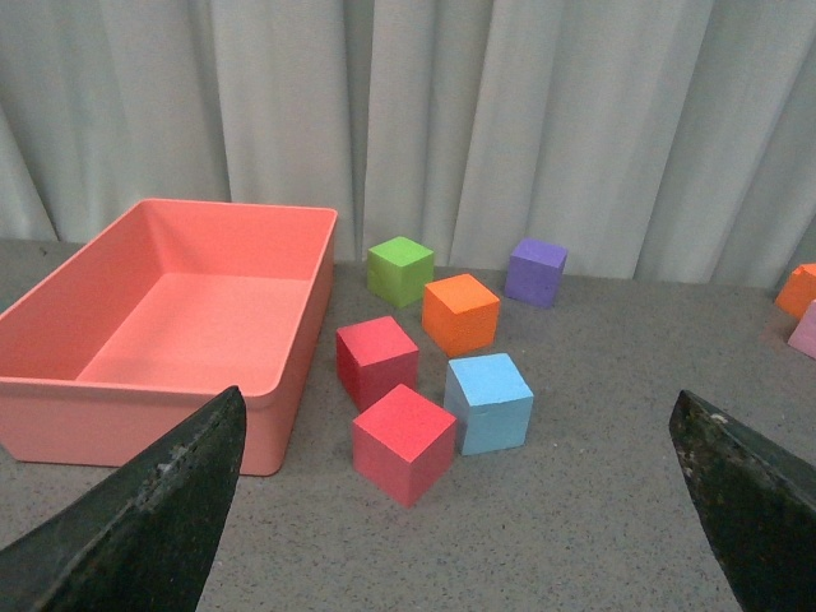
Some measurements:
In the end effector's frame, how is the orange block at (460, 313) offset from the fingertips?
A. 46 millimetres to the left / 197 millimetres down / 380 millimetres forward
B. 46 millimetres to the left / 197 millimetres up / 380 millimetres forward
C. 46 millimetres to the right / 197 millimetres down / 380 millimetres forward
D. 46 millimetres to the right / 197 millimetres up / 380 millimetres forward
C
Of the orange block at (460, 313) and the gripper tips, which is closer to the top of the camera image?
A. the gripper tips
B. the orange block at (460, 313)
B
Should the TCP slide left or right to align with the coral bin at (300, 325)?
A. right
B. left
B
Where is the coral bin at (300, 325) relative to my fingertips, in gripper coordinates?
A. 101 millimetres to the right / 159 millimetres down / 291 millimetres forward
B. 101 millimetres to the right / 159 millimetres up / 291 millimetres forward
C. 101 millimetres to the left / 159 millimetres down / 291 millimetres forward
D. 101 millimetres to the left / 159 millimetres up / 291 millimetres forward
C
